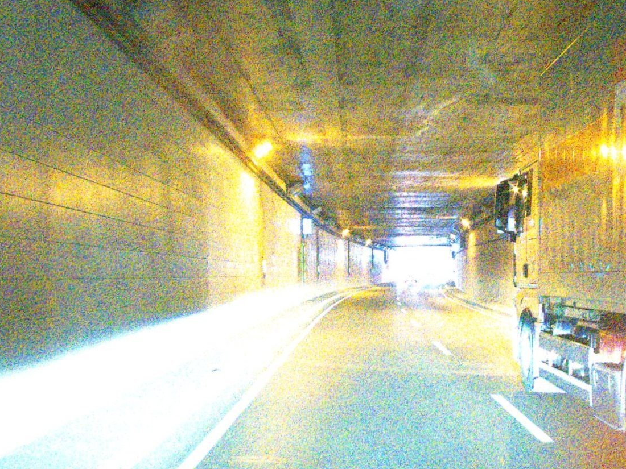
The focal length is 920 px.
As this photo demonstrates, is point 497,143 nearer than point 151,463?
No

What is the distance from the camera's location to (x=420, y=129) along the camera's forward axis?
823 inches

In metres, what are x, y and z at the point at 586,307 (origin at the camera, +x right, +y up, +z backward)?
(2.81, -0.72, -9.27)

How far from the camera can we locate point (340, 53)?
45.2 feet

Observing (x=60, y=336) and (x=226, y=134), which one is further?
(x=226, y=134)

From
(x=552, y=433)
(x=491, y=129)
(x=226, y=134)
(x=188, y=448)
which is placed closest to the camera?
(x=188, y=448)

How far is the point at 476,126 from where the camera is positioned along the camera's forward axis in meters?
20.6

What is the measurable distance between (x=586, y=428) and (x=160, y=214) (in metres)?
6.04

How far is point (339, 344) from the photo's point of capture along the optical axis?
63.5 feet

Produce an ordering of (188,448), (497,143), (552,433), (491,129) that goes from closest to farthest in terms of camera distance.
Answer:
(188,448), (552,433), (491,129), (497,143)

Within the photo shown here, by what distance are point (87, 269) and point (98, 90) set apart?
5.65ft

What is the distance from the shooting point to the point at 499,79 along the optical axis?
15.6 meters

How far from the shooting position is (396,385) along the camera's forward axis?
1224cm

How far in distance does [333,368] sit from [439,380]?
2.02 meters

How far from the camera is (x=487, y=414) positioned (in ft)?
31.7

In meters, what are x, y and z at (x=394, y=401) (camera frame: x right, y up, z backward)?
(0.95, -1.88, -10.72)

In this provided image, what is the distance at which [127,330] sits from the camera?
10.2 meters

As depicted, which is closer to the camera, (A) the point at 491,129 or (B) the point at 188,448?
(B) the point at 188,448

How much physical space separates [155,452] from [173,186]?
5704mm

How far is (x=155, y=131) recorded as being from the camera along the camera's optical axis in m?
11.9

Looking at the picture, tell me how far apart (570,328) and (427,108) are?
8717 millimetres

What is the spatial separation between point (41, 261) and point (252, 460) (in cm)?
229

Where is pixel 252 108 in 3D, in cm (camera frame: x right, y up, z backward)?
(-118, 235, -1830)
